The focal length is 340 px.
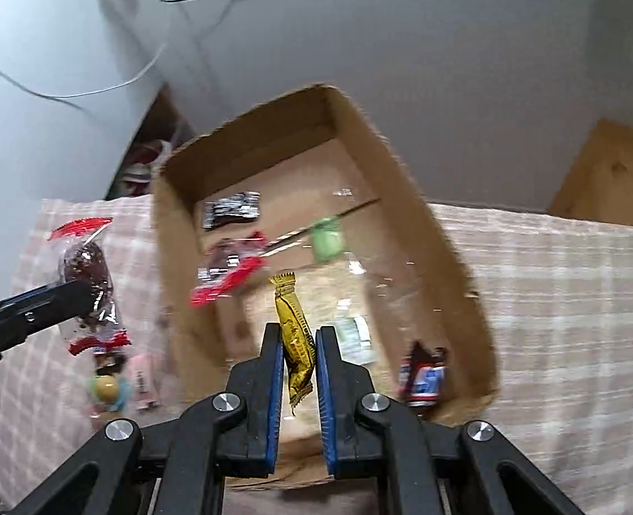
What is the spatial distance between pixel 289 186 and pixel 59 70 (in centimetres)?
48.4

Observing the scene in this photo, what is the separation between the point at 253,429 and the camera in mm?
73

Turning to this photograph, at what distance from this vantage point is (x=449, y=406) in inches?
7.68

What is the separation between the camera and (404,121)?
68.5cm

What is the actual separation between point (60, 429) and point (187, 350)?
0.23m

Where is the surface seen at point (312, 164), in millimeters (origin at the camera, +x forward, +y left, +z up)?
(294, 3, 82)

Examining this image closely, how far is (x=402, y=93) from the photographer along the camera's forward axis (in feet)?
2.01

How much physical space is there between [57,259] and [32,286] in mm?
285

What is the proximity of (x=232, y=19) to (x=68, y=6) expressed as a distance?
0.31m

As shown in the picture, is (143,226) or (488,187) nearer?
(143,226)

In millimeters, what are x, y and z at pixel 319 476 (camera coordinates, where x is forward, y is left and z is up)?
(153, -3, -114)

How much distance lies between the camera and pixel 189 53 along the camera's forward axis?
0.58 meters

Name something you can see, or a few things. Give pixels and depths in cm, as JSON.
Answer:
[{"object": "slim yellow candy wrapper", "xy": [295, 328], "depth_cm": 11.6}]

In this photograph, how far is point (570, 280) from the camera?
8.25 inches

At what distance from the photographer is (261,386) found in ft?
0.29

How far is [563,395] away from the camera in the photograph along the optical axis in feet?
0.60

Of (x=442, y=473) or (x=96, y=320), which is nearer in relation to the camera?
(x=442, y=473)

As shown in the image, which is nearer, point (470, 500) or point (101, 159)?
point (470, 500)
